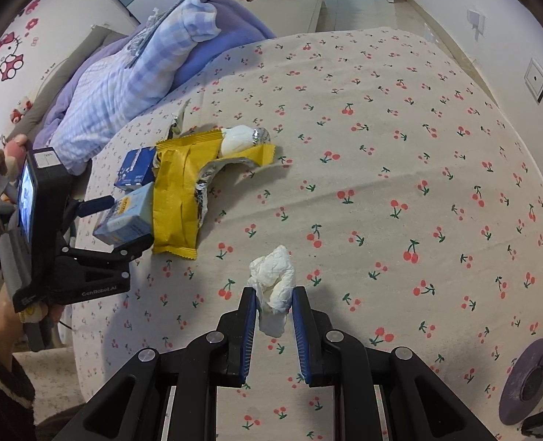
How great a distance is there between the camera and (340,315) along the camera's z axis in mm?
148

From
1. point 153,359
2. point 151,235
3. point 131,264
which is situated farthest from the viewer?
point 131,264

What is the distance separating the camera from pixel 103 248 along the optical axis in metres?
0.279

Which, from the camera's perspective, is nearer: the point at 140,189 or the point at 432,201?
the point at 432,201

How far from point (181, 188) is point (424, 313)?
0.228 m

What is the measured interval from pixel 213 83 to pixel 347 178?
0.278m

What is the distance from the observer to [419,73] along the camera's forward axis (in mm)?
198

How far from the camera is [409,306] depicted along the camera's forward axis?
13.2 cm

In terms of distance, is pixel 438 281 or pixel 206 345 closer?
pixel 206 345

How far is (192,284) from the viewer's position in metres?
0.198

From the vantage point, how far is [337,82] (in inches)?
9.04

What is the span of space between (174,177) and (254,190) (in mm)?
80

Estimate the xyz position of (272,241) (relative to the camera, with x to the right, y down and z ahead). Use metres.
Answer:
(0.001, 0.018, 0.187)

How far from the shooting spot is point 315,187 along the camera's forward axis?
0.191 metres

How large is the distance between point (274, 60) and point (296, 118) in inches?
5.76

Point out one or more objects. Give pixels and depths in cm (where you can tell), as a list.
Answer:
- wall (512, 33)
- crumpled white tissue (273, 279): 12.0 cm
- checked blue blanket (134, 77): 30.0 cm
- yellow wrapper (178, 199): 20.1 cm
- light blue carton (126, 217): 20.7 cm

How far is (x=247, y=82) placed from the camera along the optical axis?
11.17 inches

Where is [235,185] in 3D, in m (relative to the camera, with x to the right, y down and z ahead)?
(-0.036, -0.035, 0.220)
